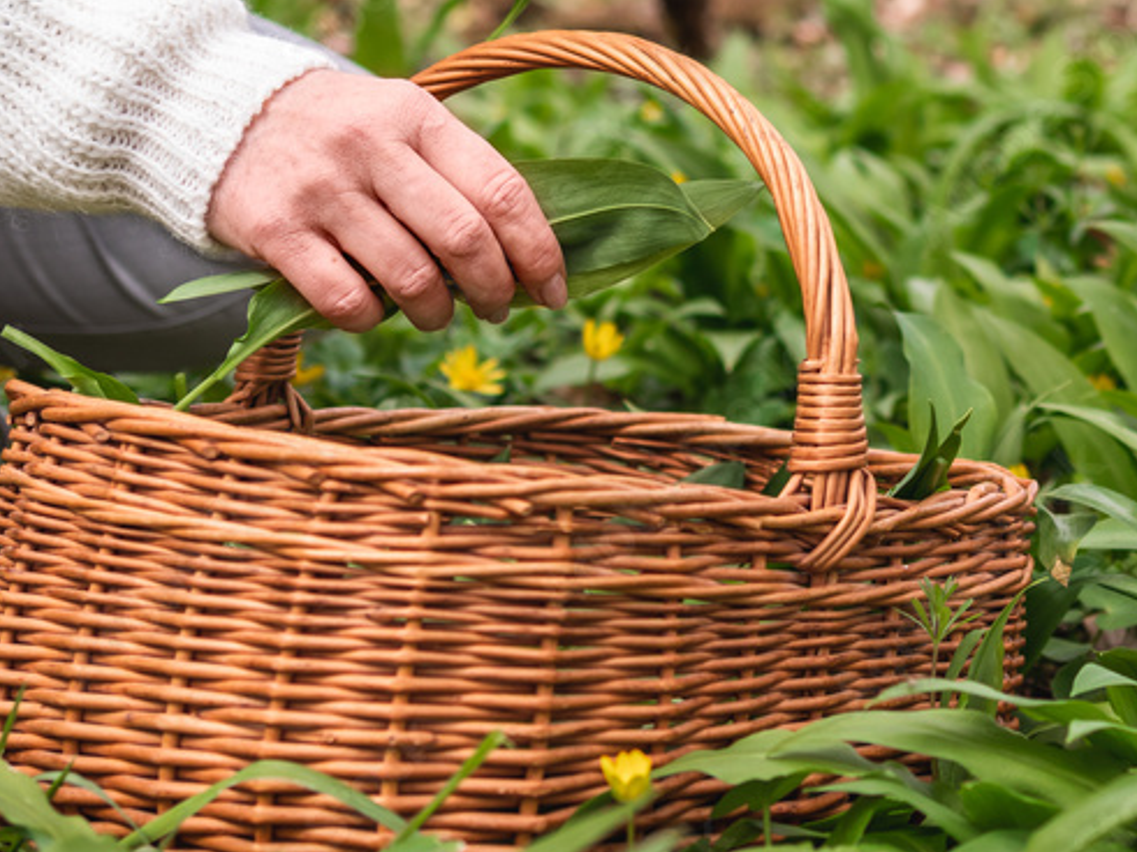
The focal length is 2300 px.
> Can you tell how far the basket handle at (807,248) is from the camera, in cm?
Depth: 80.3 centimetres.
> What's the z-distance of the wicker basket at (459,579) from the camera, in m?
0.749 metres or so.
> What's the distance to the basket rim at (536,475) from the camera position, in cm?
Roughly 75.5 centimetres from the viewpoint.
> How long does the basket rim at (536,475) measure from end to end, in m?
around 0.339 metres
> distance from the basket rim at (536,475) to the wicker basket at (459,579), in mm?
Just about 42 millimetres.
